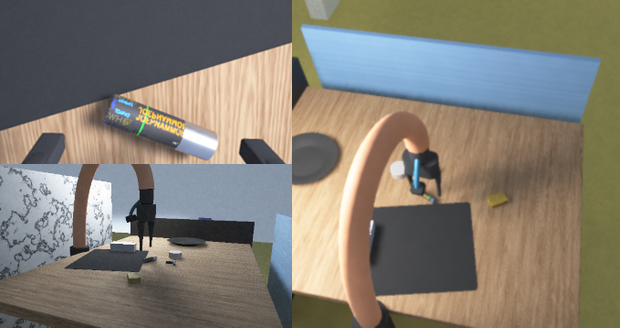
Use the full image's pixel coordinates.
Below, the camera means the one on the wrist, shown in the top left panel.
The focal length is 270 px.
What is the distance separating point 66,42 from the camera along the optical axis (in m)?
0.152

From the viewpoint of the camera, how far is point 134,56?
0.155 metres

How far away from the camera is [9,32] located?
0.489 feet

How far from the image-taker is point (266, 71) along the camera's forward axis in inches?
6.34

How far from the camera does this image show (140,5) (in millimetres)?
147

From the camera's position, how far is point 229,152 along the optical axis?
17.6 centimetres

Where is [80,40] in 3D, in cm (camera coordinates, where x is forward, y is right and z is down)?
(15.2, -3.8, -2.4)

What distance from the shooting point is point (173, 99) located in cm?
16.5

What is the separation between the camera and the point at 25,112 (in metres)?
0.163

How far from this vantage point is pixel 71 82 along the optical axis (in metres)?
0.159
